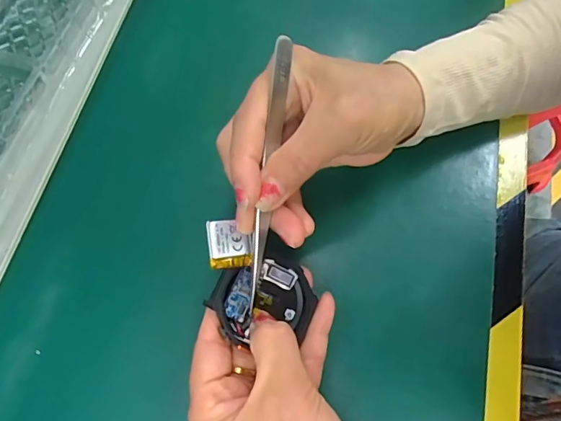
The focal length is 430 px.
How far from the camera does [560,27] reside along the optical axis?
0.829ft

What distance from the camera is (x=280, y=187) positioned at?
0.19 m

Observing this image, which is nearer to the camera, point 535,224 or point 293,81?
point 293,81

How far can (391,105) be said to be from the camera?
0.676ft

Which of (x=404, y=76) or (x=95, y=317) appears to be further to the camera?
(x=95, y=317)

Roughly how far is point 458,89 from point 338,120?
88mm

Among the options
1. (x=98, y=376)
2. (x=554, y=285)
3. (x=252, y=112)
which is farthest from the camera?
(x=554, y=285)

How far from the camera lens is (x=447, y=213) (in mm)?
272

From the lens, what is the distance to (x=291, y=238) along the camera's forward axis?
0.668 feet

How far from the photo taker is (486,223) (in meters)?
0.27

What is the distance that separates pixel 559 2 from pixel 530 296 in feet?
0.82

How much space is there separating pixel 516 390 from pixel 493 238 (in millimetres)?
86

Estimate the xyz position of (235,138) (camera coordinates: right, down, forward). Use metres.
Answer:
(-0.020, -0.032, 0.191)

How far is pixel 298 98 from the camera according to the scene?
205mm

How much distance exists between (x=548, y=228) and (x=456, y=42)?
0.35 m

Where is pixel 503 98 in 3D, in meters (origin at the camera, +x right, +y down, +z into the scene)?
(0.133, -0.067, 0.256)

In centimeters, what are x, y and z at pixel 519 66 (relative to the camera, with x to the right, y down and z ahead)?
(13.7, -8.3, 24.7)

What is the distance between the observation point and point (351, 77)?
0.677 ft

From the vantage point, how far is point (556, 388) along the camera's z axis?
31.5 cm

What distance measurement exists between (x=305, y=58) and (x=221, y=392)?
0.16 m

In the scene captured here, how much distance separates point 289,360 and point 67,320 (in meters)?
0.23

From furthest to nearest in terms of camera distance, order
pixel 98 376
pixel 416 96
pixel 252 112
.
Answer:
1. pixel 98 376
2. pixel 416 96
3. pixel 252 112

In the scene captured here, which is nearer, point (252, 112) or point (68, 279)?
point (252, 112)
